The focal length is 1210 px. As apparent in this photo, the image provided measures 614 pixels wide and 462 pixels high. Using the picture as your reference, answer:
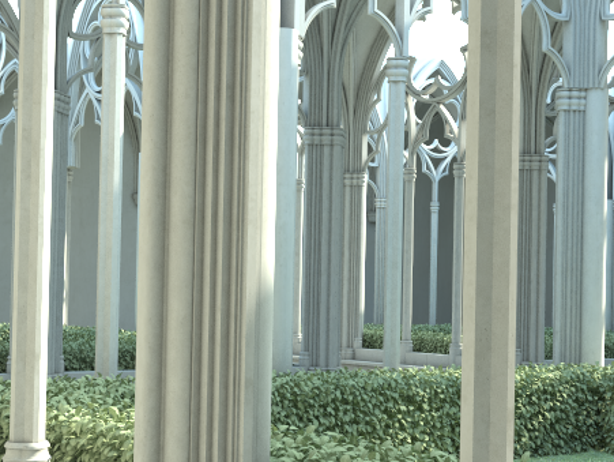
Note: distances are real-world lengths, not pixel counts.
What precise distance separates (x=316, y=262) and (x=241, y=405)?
41.3ft

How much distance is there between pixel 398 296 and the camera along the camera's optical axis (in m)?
12.3

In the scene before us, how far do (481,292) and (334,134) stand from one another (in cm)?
1379

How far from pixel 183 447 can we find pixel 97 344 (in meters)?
5.27

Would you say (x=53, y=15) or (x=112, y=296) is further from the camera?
(x=112, y=296)

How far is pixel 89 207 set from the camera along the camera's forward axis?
29.6 meters

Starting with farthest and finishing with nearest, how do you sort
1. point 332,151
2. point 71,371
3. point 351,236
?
point 351,236, point 332,151, point 71,371

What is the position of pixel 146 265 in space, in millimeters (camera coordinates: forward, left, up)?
(5074, 679, -144)

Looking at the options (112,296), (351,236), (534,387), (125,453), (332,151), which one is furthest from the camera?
(351,236)

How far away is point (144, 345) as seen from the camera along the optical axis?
5.06m

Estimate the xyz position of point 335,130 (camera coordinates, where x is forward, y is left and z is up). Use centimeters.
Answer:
(1761, -41, 146)

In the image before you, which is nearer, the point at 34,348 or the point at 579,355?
the point at 34,348

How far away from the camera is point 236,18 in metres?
5.10

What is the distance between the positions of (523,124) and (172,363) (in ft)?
53.6

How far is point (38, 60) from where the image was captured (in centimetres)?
656

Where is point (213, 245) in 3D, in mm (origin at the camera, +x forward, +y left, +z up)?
(5054, 395, -63)

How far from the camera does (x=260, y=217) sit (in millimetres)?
5164

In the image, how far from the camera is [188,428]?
198 inches

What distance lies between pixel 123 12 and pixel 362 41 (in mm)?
13798

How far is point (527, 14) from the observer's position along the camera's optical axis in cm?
2031

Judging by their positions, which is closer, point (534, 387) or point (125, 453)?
point (125, 453)

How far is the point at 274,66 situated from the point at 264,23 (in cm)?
26

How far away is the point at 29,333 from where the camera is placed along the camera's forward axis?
649cm
